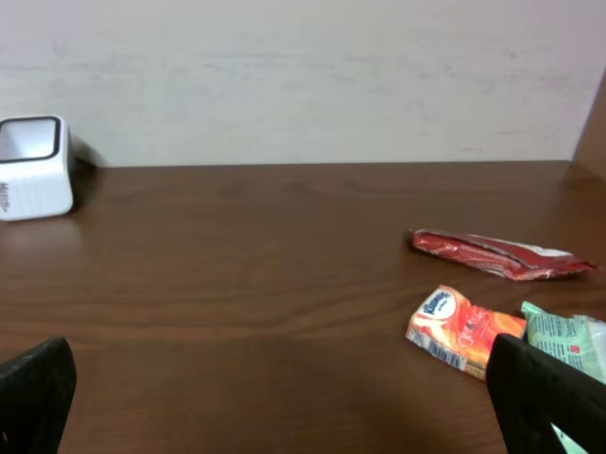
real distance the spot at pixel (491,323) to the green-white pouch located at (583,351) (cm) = 6
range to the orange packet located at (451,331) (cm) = 31
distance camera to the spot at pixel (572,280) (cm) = 42
